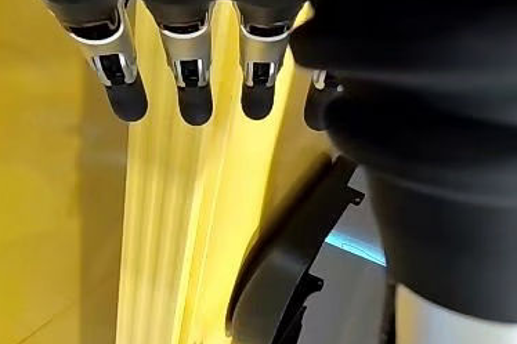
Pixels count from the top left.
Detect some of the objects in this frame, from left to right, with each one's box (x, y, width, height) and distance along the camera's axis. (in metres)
1. black plastic part: [105, 75, 43, 48], 0.151 m
2. black plastic part: [177, 84, 36, 42], 0.156 m
3. black plastic part: [241, 84, 34, 36], 0.161 m

